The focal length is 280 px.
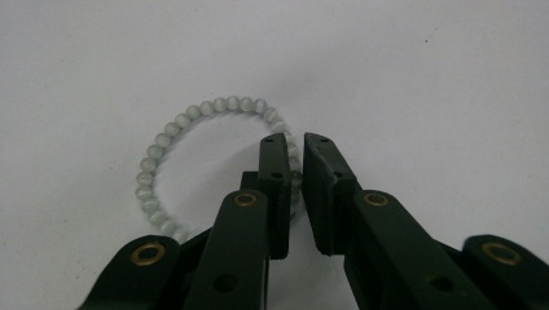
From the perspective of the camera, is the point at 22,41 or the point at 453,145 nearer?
the point at 453,145

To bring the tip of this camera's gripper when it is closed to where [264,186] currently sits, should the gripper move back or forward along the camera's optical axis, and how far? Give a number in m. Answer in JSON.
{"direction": "back", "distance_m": 0.034}

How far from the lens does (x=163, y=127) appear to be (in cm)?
12.1

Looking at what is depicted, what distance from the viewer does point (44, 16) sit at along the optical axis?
0.141 metres

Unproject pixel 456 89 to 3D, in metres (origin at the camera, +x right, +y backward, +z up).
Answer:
(0.079, -0.121, 0.029)

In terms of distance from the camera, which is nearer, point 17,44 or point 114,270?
point 114,270

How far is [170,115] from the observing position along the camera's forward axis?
12.3 cm

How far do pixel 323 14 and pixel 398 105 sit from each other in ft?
0.188

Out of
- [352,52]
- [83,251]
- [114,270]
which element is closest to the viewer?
[114,270]

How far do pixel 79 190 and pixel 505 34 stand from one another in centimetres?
20.0

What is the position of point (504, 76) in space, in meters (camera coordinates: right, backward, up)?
(0.101, -0.122, 0.035)

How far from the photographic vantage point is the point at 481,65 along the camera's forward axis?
4.89 inches

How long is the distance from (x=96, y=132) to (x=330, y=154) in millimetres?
102

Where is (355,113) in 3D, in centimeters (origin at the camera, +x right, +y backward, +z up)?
(3.4, -12.0, 1.8)

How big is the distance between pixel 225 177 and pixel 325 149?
0.045m

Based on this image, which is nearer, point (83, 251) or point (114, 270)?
point (114, 270)

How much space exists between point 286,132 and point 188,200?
49 mm

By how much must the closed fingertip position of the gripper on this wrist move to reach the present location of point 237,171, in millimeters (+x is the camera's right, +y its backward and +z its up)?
(-25, -2, -4)

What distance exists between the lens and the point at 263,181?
0.077 meters

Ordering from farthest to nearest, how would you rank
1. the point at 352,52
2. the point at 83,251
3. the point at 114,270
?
the point at 352,52 → the point at 83,251 → the point at 114,270

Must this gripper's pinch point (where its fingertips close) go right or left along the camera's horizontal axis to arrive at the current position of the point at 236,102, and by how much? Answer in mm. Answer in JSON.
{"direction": "left", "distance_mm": 26}

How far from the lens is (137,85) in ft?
0.419

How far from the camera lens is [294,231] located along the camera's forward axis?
10.4 centimetres

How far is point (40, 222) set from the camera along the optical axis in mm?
111

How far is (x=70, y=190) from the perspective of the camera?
0.376 ft

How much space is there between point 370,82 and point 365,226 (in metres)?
0.079

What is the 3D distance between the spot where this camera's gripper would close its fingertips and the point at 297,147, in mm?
8
